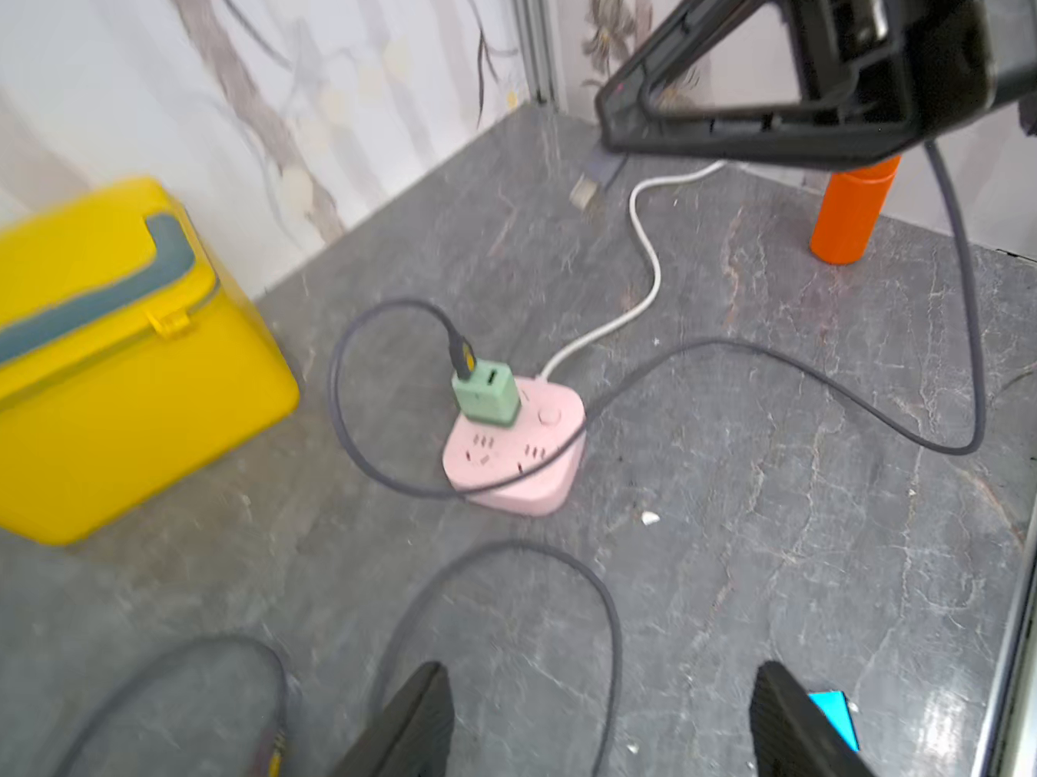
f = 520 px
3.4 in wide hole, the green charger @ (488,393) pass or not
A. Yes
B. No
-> A
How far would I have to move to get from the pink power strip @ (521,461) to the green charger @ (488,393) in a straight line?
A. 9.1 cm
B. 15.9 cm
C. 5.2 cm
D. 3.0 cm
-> C
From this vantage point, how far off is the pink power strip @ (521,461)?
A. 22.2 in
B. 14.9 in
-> B
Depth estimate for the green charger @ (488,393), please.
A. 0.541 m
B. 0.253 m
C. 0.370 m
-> C
